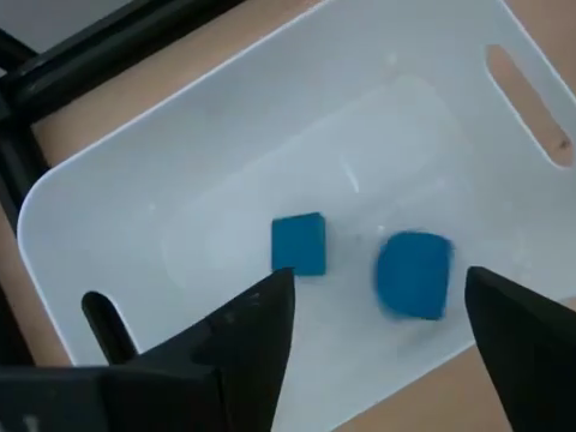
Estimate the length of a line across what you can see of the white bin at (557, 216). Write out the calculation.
Physical size ≈ 19.8 cm
Opposite edges: (64, 347), (571, 94)
Apparent size = √((571 - 64)² + (347 - 94)²) = 567 px
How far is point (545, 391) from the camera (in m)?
0.070
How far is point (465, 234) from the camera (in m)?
0.203
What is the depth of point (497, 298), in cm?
8.6
